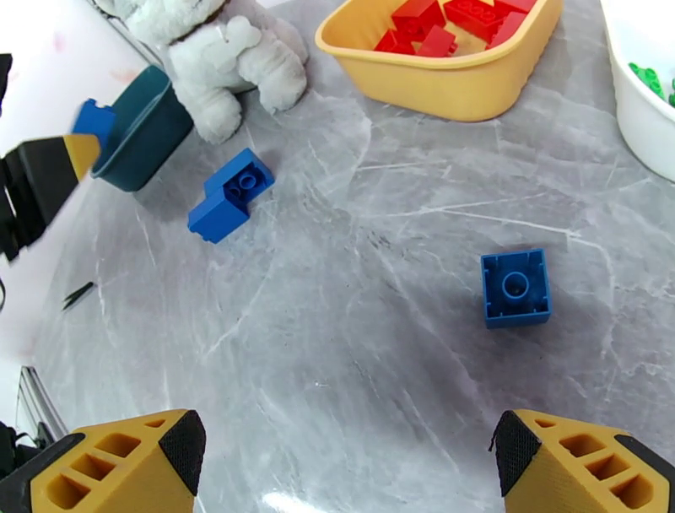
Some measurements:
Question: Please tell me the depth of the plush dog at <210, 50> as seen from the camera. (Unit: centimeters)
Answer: 24.9 centimeters

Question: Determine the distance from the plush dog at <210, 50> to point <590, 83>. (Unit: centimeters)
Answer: 31.0 centimeters

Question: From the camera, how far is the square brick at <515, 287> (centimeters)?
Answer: 15.6 centimeters

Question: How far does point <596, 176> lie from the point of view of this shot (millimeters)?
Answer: 169 millimeters

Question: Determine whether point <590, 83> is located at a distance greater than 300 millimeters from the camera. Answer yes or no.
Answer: no

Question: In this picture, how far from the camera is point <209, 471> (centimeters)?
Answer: 19.6 centimeters

